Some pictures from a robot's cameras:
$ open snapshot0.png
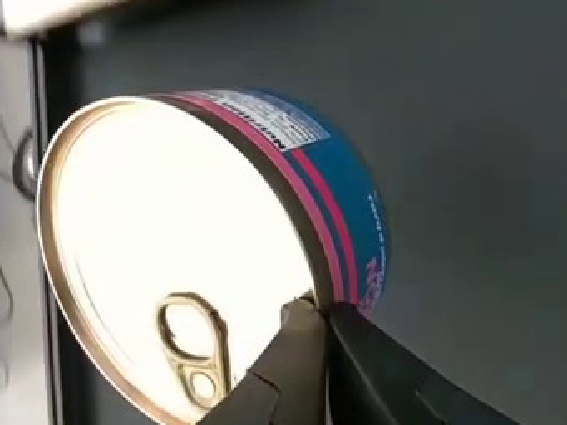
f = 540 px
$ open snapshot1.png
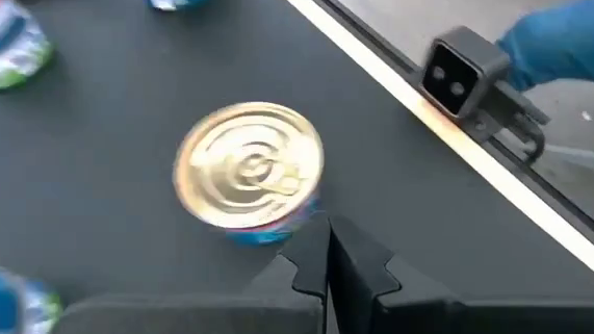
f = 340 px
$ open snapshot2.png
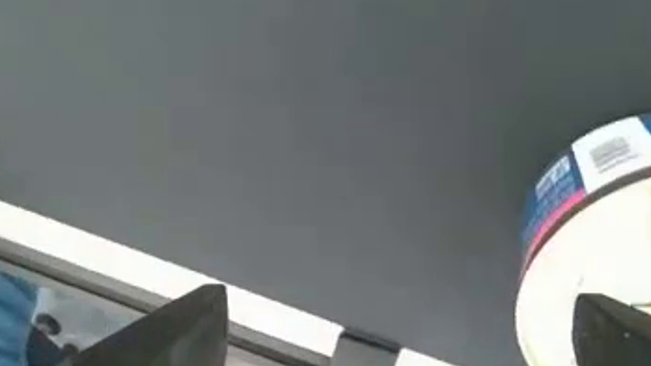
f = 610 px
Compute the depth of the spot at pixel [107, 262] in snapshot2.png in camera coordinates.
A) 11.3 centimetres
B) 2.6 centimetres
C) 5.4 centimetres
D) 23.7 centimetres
D

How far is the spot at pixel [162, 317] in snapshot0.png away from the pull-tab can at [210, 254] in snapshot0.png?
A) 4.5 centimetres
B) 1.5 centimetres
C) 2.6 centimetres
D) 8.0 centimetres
C

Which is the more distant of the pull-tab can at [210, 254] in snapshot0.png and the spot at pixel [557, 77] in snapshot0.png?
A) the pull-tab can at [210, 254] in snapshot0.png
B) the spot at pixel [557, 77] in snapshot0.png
B

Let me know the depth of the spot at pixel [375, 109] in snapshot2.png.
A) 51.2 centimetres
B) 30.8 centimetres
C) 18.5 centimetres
C

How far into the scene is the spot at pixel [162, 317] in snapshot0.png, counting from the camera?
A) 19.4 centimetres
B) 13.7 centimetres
B

